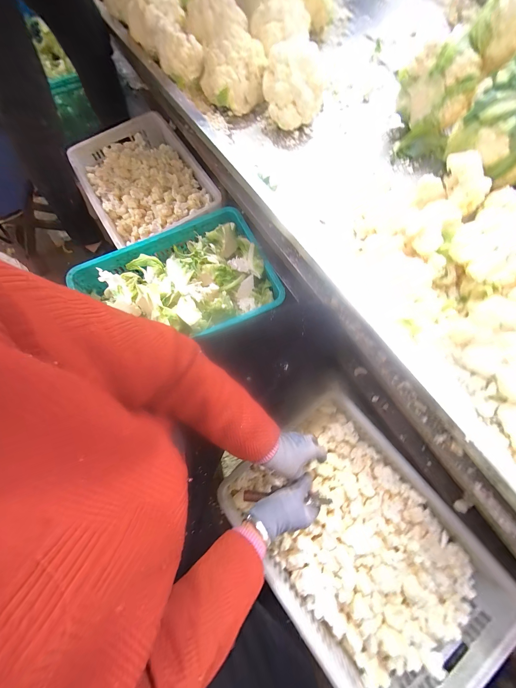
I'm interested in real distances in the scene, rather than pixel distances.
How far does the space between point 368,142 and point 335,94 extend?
0.186 m

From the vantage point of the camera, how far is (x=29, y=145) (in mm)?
691

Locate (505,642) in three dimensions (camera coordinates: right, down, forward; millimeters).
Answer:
(431, 521, 421)

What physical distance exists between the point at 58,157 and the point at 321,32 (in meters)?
0.889

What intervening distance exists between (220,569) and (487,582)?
1.921 ft

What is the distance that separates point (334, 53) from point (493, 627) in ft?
4.806

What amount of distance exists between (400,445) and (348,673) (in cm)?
42.7

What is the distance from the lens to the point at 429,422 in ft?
1.368

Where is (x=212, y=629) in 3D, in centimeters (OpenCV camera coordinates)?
(-5.0, 31.4, 26.5)

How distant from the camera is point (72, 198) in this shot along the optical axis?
2.753 ft

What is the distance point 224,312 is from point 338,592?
63.6 cm

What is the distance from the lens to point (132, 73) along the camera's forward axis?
2.755 feet

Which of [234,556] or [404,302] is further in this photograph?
[404,302]

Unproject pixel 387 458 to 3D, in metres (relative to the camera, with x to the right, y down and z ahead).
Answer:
(0.291, 0.257, 0.541)

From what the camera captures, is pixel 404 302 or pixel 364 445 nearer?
pixel 404 302

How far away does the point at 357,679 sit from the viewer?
468 mm

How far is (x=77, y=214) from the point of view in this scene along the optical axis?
893 millimetres

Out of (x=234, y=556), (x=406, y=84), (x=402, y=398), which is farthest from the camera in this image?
(x=406, y=84)

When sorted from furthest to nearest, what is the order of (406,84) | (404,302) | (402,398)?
(406,84) → (404,302) → (402,398)

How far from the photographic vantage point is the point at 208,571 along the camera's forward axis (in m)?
0.312

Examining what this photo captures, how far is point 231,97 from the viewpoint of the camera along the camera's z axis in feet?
2.047

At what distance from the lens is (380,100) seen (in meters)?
0.670
